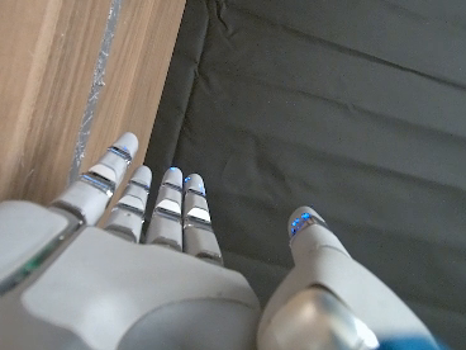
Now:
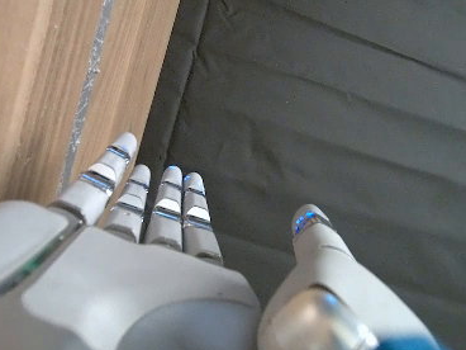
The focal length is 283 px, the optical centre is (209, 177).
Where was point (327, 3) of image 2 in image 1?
[324, 20]
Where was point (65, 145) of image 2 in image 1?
[69, 158]
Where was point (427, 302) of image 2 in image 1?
[446, 318]
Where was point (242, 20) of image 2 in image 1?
[242, 39]
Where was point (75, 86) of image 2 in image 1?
[80, 98]
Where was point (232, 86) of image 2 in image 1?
[234, 103]
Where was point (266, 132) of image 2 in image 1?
[270, 147]
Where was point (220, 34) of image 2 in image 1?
[221, 53]
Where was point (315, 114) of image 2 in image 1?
[318, 127]
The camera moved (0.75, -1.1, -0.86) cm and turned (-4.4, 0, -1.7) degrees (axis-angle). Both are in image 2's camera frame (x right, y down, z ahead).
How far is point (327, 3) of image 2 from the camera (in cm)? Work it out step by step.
In image 1: (324, 20)
Lens distortion: small, but non-square pixels can throw off triangulation
Estimated depth ≈ 49.1 cm
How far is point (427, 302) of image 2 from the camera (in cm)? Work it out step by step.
In image 1: (446, 318)
Lens distortion: small, but non-square pixels can throw off triangulation
Estimated depth ≈ 53.6 cm
